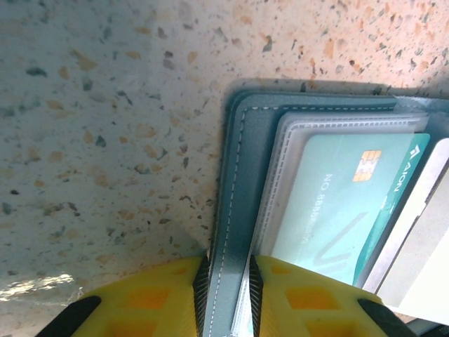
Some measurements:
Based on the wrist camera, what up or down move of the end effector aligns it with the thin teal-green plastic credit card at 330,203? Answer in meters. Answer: You need 0.024 m up.
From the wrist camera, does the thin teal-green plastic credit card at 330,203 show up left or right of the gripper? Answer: From what I can see, right.
